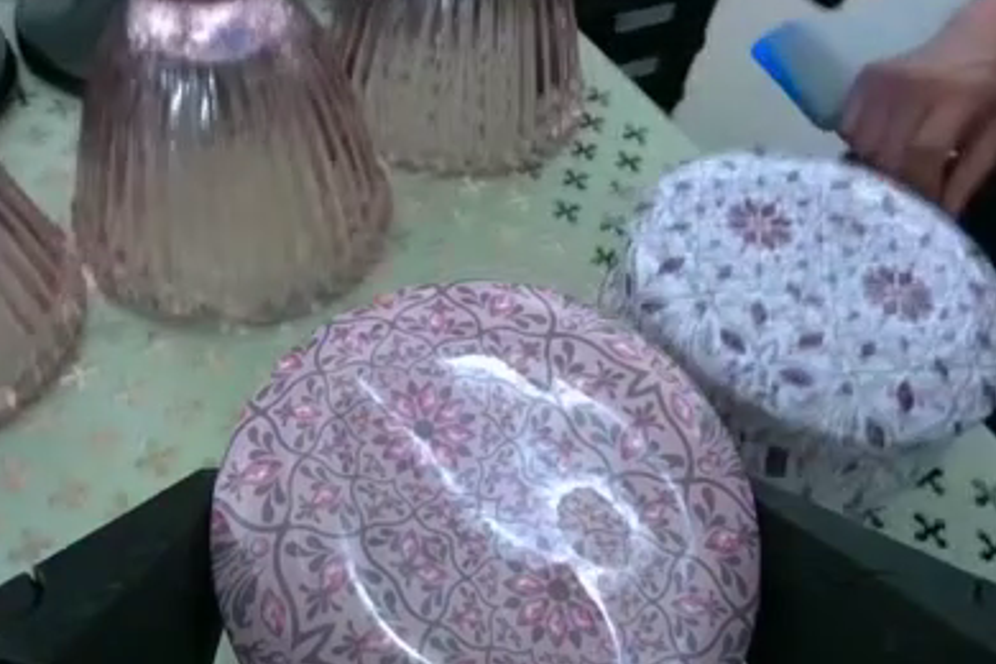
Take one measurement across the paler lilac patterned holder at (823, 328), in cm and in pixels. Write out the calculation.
True span ≈ 5.9 cm
Edges: (691, 162), (946, 452)
Span in the image = sqrt((946 - 691)^2 + (452 - 162)^2) = 386 px
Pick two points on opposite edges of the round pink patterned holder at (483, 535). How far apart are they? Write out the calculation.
True span ≈ 5.9 cm
Edges: (213, 549), (759, 549)
Span in the image = 759 - 213 = 546 px
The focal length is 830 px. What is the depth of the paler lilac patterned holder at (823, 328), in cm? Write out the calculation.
Distance = focal length * true span / span in the image = 830 * 5.9 / 386 = 12.7 cm
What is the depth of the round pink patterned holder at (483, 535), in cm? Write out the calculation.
Distance = focal length * true span / span in the image = 830 * 5.9 / 546 = 9.0 cm
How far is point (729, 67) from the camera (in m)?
0.629
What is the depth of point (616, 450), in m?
0.091
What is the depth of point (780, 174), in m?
0.137
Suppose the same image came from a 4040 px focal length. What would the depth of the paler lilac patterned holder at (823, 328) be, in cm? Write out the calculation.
Distance = focal length * true span / span in the image = 4040 * 5.9 / 386 = 61.8 cm
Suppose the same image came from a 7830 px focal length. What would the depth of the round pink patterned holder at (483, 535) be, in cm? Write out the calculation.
Distance = focal length * true span / span in the image = 7830 * 5.9 / 546 = 84.6 cm
